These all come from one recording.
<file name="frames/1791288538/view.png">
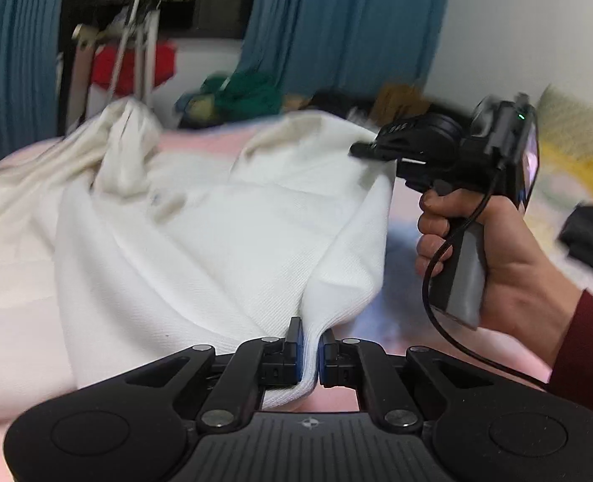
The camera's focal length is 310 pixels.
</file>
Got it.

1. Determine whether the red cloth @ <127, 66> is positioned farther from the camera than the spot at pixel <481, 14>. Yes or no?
no
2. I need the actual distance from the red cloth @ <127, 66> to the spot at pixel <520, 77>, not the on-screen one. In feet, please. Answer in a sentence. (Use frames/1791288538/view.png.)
Taking depth into account, the red cloth @ <127, 66> and the spot at pixel <520, 77> are 6.5 ft apart.
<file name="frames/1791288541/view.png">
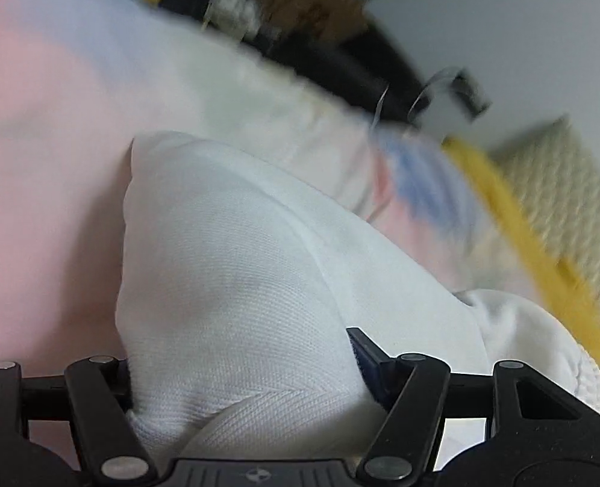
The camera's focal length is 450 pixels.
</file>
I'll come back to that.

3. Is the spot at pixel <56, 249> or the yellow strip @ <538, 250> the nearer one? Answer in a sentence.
In this photo, of the spot at pixel <56, 249> and the yellow strip @ <538, 250>, the one closer to the camera is the spot at pixel <56, 249>.
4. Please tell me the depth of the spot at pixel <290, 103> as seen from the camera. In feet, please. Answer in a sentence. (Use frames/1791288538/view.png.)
The distance from the camera to the spot at pixel <290, 103> is 5.2 ft.
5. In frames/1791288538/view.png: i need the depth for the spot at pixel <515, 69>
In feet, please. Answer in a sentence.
The spot at pixel <515, 69> has a depth from the camera of 4.2 ft.
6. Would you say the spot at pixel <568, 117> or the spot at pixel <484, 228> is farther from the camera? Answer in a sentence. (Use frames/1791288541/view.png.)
Of the spot at pixel <568, 117> and the spot at pixel <484, 228>, the more remote from the camera is the spot at pixel <568, 117>.
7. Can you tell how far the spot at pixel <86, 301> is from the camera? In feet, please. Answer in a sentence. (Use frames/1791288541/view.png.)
The distance between the lens and the spot at pixel <86, 301> is 0.7 ft.
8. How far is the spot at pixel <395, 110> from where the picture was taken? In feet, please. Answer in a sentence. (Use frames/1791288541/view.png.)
The camera is separated from the spot at pixel <395, 110> by 4.2 ft.
